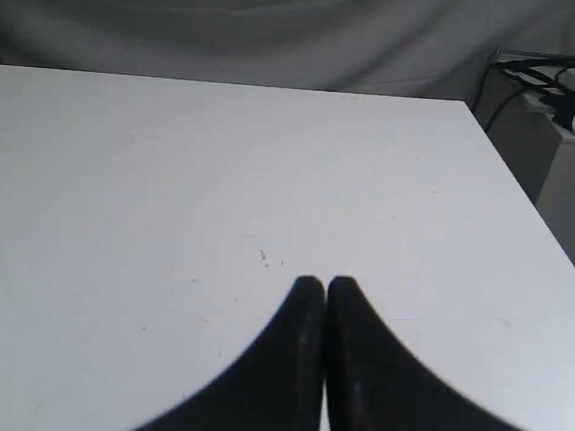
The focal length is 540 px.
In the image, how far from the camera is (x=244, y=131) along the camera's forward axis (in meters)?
0.501

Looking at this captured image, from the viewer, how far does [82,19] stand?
2.467 feet

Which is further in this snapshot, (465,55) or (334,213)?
(465,55)

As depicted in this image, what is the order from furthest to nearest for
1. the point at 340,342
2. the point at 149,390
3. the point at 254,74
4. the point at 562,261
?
the point at 254,74, the point at 562,261, the point at 149,390, the point at 340,342

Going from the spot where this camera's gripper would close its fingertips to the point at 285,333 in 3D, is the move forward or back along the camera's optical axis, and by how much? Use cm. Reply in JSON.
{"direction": "back", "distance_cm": 3.2}

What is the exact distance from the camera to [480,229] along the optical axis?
404 millimetres

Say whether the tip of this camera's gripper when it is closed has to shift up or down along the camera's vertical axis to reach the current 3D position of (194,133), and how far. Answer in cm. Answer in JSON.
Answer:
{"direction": "up", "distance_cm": 9.7}

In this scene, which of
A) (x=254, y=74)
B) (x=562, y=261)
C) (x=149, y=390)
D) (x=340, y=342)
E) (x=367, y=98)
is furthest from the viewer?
(x=254, y=74)

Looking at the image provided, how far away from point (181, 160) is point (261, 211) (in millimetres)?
92

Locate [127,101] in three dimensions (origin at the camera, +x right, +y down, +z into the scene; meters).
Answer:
(-0.153, -0.110, 0.532)

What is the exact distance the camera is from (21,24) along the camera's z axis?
748mm

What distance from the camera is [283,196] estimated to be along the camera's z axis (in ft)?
1.387

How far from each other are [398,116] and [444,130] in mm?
50

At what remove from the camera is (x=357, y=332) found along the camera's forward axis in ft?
0.293

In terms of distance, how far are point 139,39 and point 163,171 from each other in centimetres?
41.6

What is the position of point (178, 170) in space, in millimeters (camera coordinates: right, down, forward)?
(-86, -36, 439)

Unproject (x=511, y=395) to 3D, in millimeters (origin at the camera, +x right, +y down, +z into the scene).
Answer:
(118, 95, 287)

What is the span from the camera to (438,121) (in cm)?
55.5

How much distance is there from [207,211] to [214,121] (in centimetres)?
14.3

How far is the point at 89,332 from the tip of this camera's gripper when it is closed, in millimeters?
218

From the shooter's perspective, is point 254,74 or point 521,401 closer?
point 521,401

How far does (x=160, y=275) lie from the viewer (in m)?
0.342

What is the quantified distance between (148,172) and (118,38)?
42.0cm

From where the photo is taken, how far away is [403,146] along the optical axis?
19.72 inches

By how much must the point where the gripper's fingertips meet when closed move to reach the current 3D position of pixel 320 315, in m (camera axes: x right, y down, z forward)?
(-0.003, -0.006, -0.025)

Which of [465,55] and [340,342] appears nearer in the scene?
[340,342]

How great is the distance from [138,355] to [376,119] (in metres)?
0.347
